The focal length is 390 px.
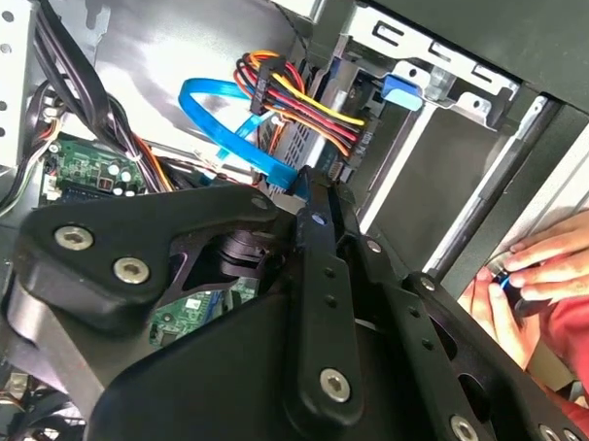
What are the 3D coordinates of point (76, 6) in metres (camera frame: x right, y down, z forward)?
(-0.120, -0.118, 0.209)

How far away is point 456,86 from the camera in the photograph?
167mm

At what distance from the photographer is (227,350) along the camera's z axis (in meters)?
0.071

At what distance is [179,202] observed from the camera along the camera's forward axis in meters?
0.097

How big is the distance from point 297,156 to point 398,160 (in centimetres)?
5.4

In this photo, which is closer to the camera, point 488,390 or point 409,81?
point 488,390

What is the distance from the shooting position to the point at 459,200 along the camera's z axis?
207mm

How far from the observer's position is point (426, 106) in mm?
173

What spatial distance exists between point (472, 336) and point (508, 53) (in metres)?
0.111

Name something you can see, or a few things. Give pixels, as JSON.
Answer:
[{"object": "blue data cable", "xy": [219, 133]}]

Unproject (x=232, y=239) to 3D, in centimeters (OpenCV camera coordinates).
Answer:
(-1.8, 0.5, 11.2)

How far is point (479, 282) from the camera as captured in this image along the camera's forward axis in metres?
0.447

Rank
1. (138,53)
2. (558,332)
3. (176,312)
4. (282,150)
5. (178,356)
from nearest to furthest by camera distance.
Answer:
(178,356)
(282,150)
(138,53)
(176,312)
(558,332)

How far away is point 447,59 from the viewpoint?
0.149 m

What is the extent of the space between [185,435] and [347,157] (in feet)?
0.448

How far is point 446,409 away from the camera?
0.229 ft

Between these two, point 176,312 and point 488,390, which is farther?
point 176,312

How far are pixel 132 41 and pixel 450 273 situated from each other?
26.3 cm
